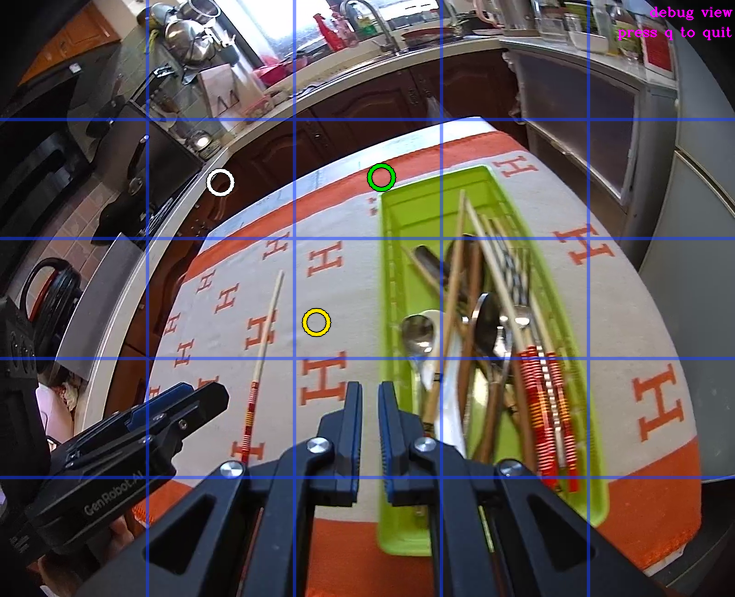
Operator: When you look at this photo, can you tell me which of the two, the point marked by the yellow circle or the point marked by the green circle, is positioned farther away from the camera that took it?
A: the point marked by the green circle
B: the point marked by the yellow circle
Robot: A: the point marked by the green circle
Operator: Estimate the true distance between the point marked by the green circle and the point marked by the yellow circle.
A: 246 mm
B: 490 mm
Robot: A: 246 mm
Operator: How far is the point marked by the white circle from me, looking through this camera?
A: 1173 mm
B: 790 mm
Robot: B: 790 mm
